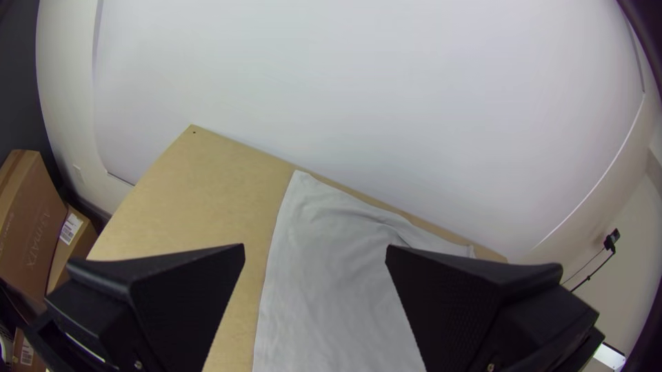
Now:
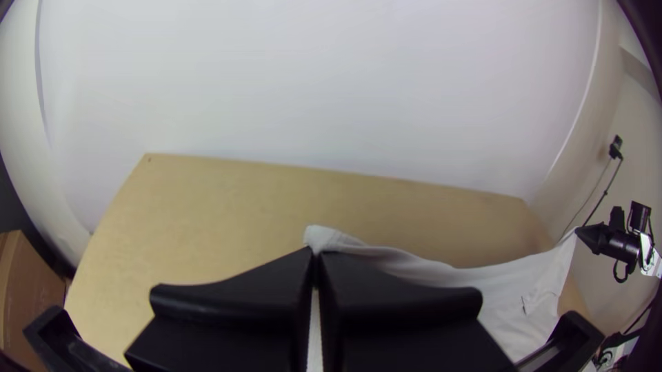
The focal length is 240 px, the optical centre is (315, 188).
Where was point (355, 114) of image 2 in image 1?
[384, 148]
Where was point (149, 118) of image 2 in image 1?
[204, 95]
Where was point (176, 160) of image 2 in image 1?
[219, 140]
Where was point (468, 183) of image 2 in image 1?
[461, 230]
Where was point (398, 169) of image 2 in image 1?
[404, 202]
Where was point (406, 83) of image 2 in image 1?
[435, 135]
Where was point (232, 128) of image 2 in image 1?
[276, 128]
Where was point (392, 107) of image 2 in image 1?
[416, 151]
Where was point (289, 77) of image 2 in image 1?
[339, 102]
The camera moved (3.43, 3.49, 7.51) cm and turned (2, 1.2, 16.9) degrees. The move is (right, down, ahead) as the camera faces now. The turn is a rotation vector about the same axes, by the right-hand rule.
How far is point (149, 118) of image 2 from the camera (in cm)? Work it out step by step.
Same point in image 1: (204, 95)
Lens distortion: too large to triangulate
Depth by eye ≈ 38.2 cm
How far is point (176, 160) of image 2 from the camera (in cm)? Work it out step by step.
Same point in image 1: (219, 140)
Lens distortion: too large to triangulate
Depth by eye ≈ 42.6 cm
